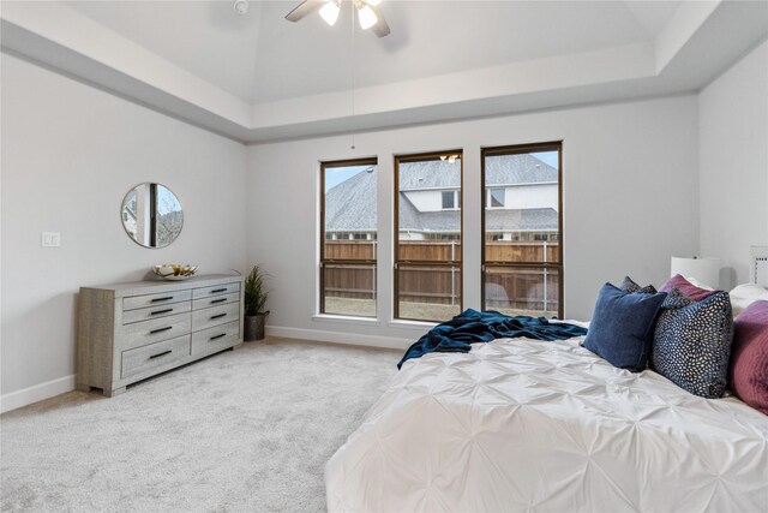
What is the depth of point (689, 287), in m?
1.994
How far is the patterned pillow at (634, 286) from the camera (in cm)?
211.3
